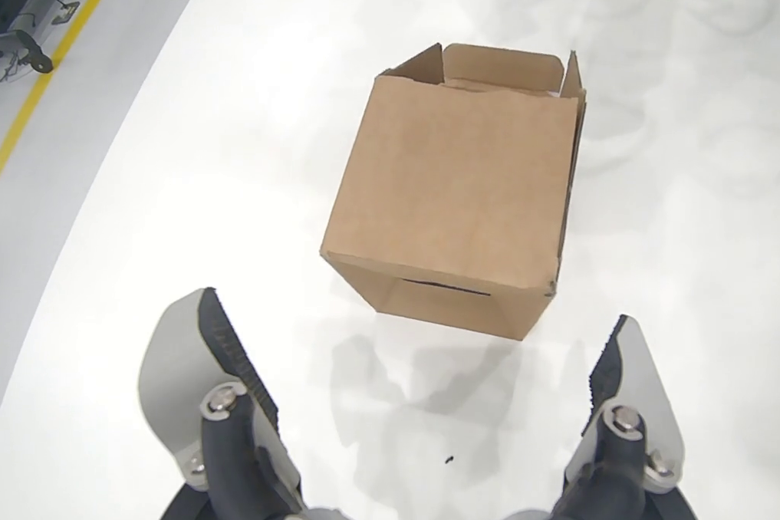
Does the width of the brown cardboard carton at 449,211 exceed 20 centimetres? No
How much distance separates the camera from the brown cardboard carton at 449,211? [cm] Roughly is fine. Around 13 centimetres
